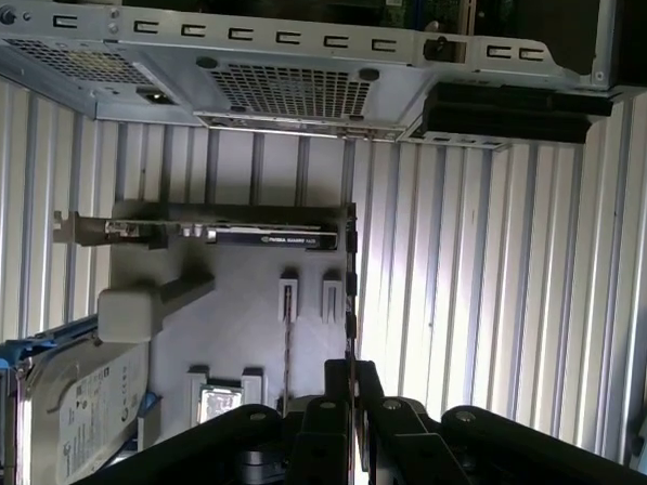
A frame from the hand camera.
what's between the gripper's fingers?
a long, thin strip seen edge-on, which looks like some sort of board or card.

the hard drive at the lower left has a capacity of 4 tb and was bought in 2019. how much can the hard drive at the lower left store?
it can store 4 tb.

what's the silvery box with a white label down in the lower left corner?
it's a hard drive.

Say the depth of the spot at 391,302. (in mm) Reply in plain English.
I'd say 372 mm.

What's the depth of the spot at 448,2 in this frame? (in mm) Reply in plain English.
It's about 350 mm away.

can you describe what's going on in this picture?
a black robot gripper is reaching over a grey holder with computer parts in it, including an nvidia graphics card. a hard drive sits at the lower left and part of a metal computer case runs along the top. everything is on a ridged, shiny metal-looking surface.

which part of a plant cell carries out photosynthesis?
the chloroplast

